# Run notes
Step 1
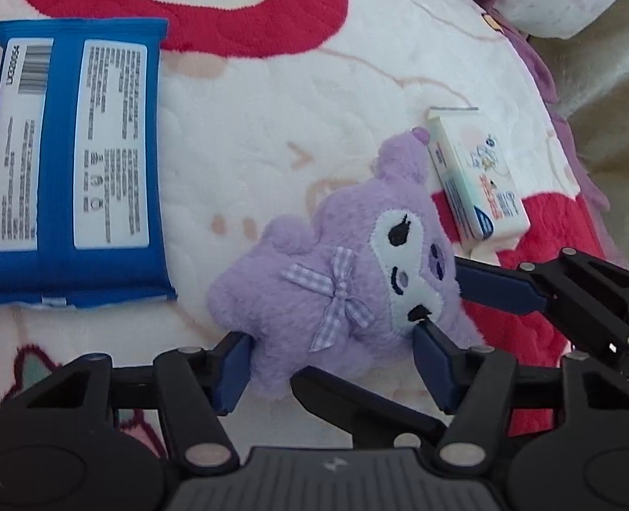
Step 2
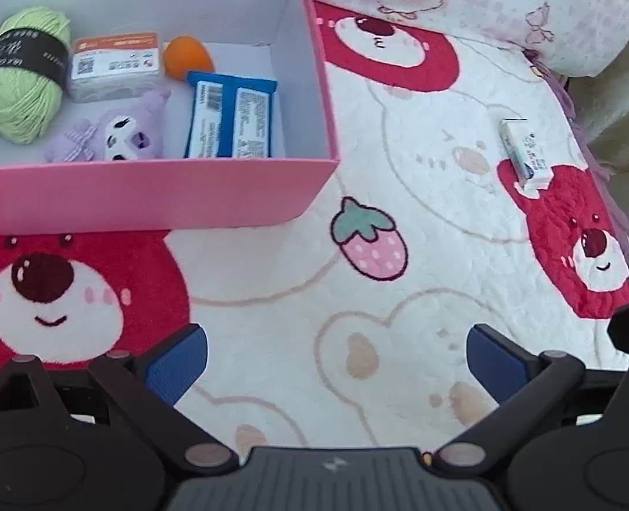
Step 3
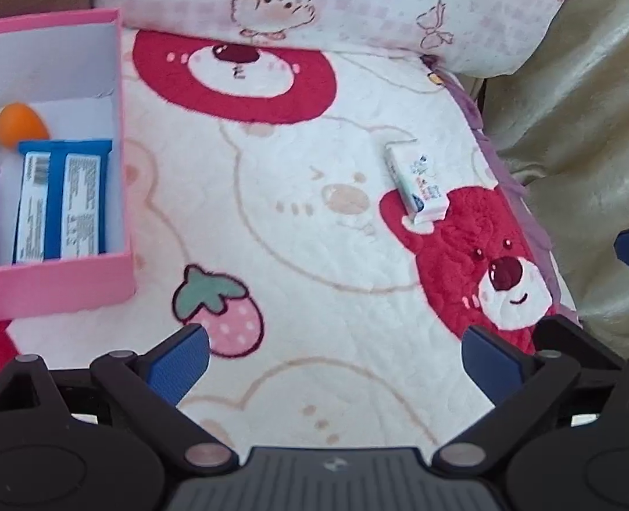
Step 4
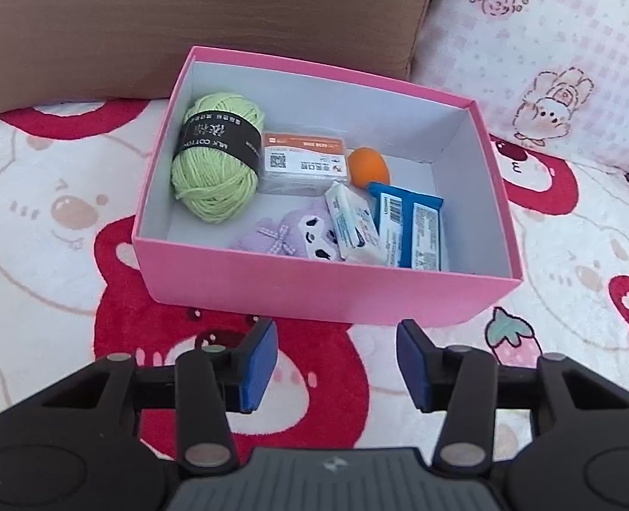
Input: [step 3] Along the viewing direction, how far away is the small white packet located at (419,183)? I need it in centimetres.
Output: 41.9 cm
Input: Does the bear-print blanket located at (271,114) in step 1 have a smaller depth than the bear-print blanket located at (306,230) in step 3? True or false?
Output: true
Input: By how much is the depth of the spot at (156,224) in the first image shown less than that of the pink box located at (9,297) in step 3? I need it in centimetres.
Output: 6.5 cm
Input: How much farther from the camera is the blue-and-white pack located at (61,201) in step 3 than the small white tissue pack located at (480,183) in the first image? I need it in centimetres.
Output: 6.8 cm
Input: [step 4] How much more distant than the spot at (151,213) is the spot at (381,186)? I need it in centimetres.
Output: 12.9 cm
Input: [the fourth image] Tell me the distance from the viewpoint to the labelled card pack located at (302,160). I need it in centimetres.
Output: 40.3 cm
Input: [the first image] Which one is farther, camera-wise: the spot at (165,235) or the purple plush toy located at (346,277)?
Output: the spot at (165,235)
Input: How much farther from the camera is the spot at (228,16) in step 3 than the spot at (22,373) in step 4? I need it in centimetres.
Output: 11.6 cm
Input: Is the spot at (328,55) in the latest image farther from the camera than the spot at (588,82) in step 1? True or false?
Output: false
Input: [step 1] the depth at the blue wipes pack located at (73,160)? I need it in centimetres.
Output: 14.3 cm
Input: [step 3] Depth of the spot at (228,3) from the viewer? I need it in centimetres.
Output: 38.2 cm
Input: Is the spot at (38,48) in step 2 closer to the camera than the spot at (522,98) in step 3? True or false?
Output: true
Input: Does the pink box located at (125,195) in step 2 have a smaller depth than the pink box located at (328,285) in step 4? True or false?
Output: true
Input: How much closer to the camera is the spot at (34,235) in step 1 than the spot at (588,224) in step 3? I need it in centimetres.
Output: 50.2 cm
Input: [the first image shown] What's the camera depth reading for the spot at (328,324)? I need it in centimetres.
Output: 13.6 cm
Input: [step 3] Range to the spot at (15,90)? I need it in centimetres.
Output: 29.6 cm
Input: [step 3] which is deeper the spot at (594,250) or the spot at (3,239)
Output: the spot at (594,250)
